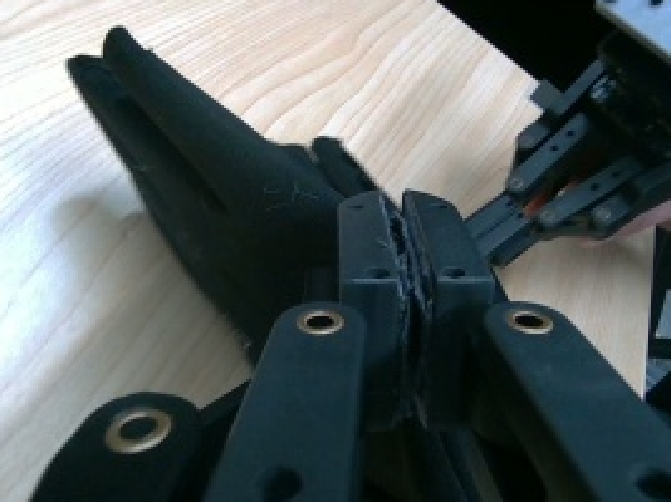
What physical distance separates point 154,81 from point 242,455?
141 millimetres

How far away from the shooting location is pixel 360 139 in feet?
0.96

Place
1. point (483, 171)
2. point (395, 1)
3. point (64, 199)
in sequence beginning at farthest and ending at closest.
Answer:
point (395, 1) > point (483, 171) > point (64, 199)

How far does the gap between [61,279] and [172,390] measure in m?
0.05

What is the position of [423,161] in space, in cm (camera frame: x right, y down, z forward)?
(5.0, -5.0, 30.8)

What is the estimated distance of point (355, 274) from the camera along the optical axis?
0.09 meters

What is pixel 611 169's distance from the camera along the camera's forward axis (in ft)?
0.75

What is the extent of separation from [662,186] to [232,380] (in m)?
0.19

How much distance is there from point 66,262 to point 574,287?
249 millimetres

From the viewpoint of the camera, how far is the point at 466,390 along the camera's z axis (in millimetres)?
86

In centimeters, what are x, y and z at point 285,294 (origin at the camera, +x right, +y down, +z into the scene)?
(-1.4, 1.2, 15.3)

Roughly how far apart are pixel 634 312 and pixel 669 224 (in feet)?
0.20

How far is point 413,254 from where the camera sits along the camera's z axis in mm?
98

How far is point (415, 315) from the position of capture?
0.09 metres

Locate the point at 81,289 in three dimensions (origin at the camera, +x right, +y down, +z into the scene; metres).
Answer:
(-0.083, 0.013, 0.182)

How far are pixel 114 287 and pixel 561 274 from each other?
9.05 inches

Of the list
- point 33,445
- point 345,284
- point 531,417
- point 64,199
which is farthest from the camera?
point 64,199

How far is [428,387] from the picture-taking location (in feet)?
0.29

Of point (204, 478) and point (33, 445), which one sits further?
point (33, 445)

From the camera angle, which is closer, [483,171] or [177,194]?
[177,194]

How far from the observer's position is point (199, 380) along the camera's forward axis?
0.18m

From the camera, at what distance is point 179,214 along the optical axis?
17.5 centimetres

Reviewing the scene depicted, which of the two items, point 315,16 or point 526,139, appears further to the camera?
point 315,16
